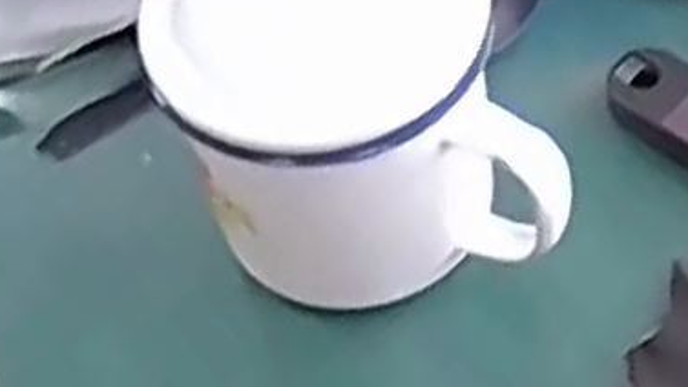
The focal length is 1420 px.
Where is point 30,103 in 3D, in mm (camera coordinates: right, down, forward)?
(-98, -28, 456)

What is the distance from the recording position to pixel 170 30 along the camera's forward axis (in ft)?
1.145

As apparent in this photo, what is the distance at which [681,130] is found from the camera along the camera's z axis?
0.406 meters

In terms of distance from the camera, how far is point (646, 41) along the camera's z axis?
0.441 meters

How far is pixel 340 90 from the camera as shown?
33.0 centimetres

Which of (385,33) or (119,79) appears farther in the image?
(119,79)

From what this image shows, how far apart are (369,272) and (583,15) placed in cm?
12.3

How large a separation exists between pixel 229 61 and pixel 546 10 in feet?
0.495

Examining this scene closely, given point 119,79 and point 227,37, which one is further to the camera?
point 119,79

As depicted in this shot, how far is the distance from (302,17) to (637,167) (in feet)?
0.427

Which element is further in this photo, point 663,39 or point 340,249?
point 663,39

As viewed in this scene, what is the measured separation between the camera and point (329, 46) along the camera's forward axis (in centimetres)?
33.0

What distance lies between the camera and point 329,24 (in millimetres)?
330

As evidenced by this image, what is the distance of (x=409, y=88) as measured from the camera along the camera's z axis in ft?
1.080

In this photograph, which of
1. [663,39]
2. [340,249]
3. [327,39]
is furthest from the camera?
[663,39]

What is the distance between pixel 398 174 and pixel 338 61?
4.0 cm

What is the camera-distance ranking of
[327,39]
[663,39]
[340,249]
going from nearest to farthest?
[327,39] < [340,249] < [663,39]

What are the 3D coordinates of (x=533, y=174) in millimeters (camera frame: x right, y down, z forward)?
(48, -5, 357)

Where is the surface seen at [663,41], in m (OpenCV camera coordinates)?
(0.100, -0.048, 0.441)

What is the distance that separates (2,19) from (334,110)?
0.175 meters

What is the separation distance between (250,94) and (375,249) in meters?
0.066

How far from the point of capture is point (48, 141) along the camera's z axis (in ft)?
1.475

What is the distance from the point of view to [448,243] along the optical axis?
386 millimetres
